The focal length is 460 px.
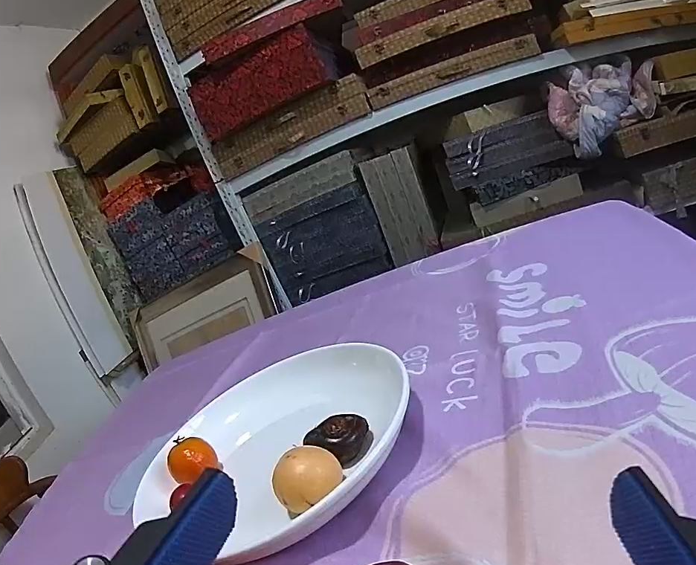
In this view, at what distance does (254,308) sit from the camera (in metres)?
1.497

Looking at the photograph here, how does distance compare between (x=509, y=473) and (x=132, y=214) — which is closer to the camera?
(x=509, y=473)

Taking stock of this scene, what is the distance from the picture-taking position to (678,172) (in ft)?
3.365

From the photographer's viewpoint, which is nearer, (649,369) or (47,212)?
(649,369)

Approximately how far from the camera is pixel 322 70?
1.205m

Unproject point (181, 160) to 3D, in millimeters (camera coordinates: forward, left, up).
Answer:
(1939, 766, 562)

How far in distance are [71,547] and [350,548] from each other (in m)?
0.366

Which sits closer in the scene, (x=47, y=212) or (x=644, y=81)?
(x=644, y=81)

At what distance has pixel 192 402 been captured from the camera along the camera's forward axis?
59.4cm

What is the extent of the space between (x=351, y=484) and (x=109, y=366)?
5.340 ft

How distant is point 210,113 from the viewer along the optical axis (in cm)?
131.6

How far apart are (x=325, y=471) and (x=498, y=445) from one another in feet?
0.359

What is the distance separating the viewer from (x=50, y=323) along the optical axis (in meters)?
1.404

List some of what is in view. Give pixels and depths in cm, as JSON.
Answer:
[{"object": "plate", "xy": [251, 547], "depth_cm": 21.9}]

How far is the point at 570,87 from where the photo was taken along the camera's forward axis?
1.147m

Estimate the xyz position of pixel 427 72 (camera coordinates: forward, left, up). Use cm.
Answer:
(122.2, -20.8, 61.8)

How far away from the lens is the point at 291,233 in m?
1.510
